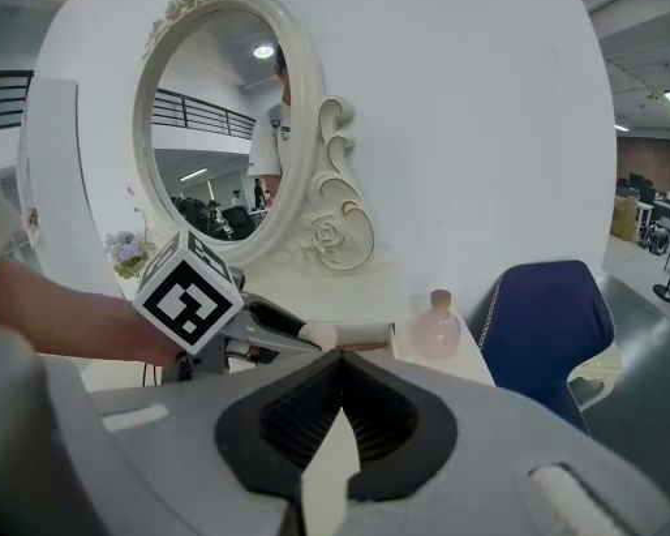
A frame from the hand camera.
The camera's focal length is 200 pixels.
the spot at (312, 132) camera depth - 275 mm
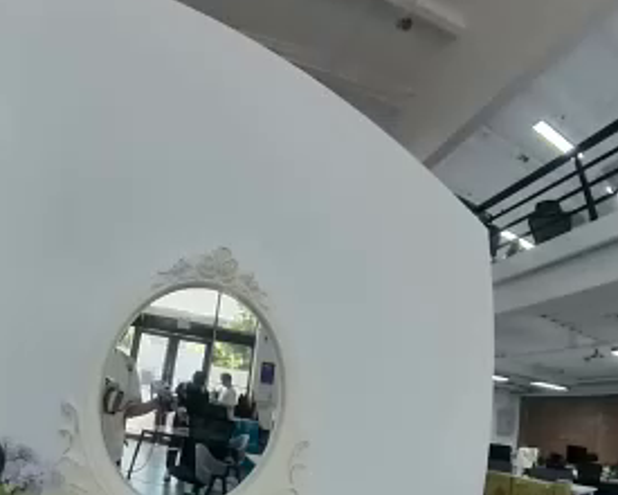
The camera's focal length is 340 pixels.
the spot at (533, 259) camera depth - 2822 mm
